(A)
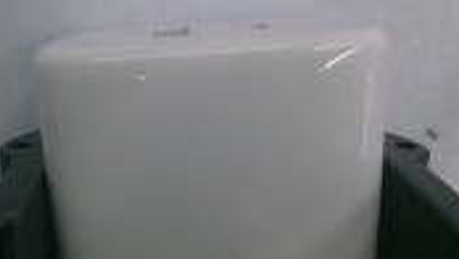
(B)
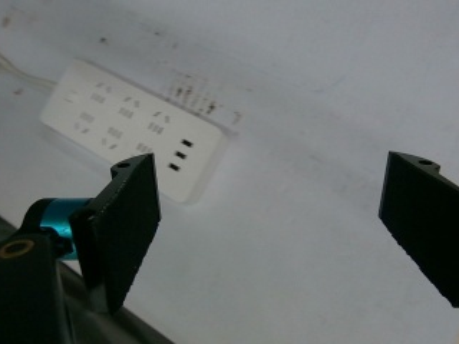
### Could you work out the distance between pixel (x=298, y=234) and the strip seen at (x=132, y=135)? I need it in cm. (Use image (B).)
About 20.4 cm

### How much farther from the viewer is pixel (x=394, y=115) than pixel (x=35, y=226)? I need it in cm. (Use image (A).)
About 3.2 cm

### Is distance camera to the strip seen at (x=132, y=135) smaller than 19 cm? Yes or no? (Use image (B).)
No

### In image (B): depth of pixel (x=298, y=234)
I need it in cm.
About 31.1 cm

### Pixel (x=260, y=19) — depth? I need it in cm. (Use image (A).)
About 9.6 cm

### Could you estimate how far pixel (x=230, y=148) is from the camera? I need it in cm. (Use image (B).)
About 34.2 cm

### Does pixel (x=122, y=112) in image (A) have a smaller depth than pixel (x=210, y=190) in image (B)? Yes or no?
Yes

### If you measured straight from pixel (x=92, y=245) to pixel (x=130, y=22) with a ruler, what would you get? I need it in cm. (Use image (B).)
About 40.0 cm

